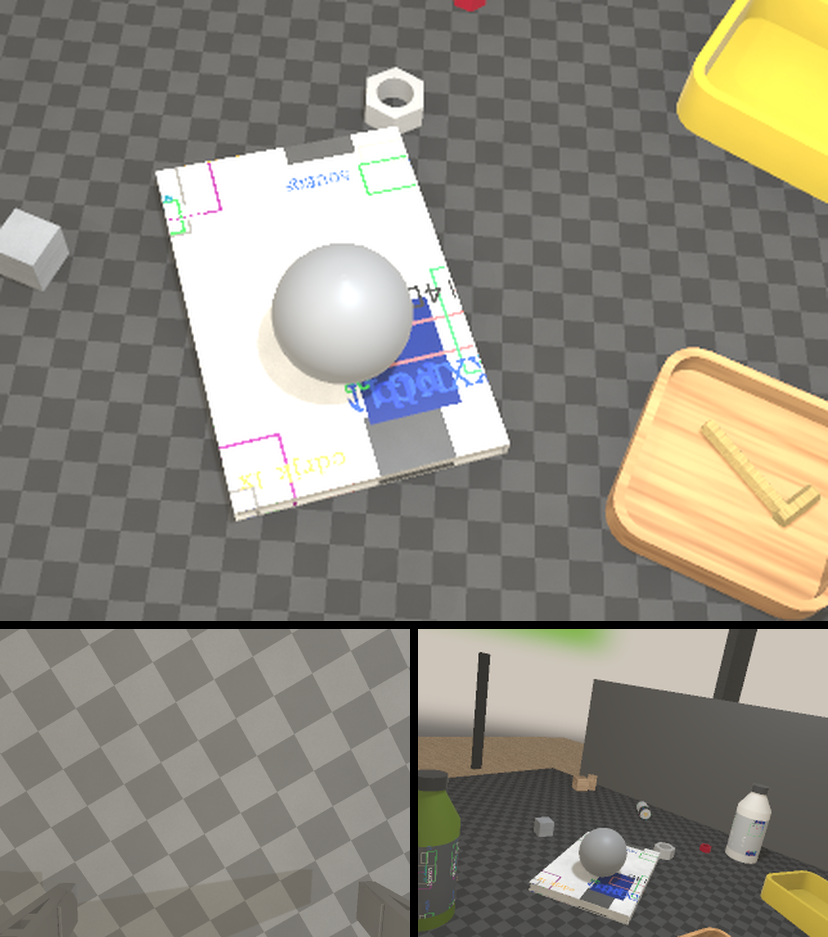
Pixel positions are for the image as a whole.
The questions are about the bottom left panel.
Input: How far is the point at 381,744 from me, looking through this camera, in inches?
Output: approximately 6.2 in
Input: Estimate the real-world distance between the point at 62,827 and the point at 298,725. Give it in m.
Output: approximately 0.096 m
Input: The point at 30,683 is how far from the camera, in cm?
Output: approximately 14.7 cm
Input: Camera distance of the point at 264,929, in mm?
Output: approximately 168 mm
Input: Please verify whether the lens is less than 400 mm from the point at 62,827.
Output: yes
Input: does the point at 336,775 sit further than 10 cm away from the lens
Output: yes
